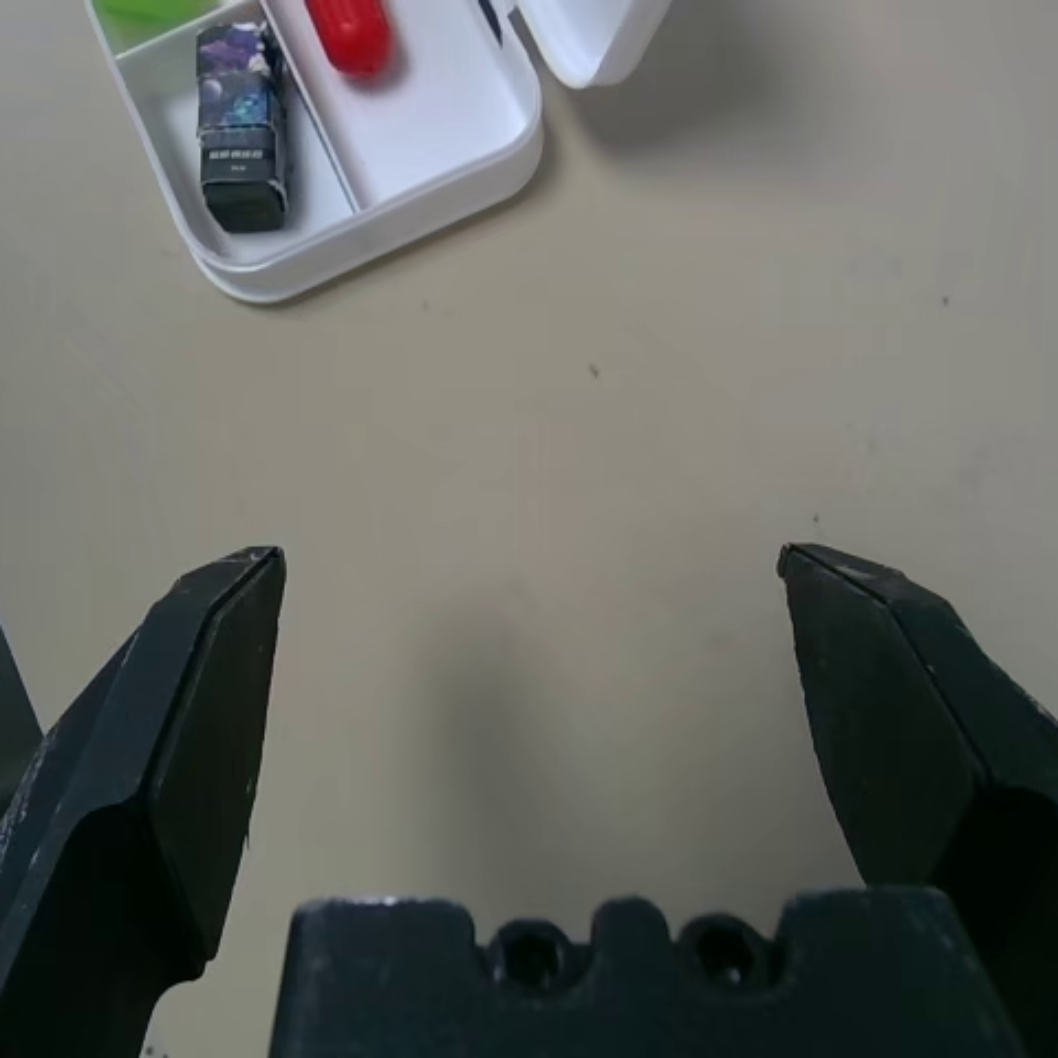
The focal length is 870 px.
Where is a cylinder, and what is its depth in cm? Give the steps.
Location: (351, 31)
Edge pixels: (320, 39), (391, 39)
Span in the image = 391 − 320 = 71 px
True span ≈ 1.6 cm
Distance = focal length × true span ÷ span in the image = 870 × 1.6 ÷ 71 = 19.6 cm
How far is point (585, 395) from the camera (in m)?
0.19
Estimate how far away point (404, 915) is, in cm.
6.3
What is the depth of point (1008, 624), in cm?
17.4
